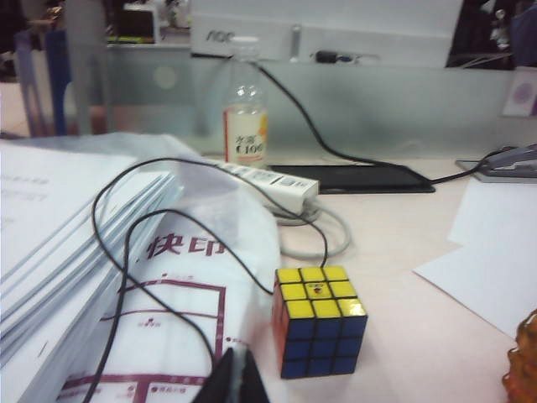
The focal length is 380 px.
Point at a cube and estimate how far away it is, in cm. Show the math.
Position in the image: (320, 316)
Edge pixels: (317, 267), (321, 375)
Apparent size = √((321 - 317)² + (375 - 267)²) = 108 px
Actual size ≈ 7.9 cm
Depth = focal length · actual size / apparent size = 380 · 7.9 / 108 = 27.8 cm
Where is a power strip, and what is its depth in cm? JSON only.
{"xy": [289, 191], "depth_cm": 47.0}
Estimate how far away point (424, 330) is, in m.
0.336
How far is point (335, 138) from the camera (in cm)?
70.4
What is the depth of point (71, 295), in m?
0.256
